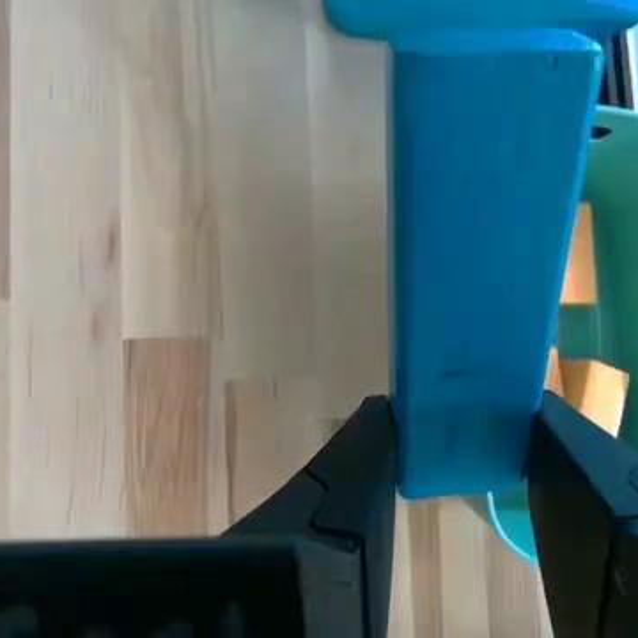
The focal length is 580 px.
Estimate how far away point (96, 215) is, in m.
0.262
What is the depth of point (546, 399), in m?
0.098
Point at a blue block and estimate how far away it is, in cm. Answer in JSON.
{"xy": [491, 87], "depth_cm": 6.7}
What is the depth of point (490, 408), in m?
0.091
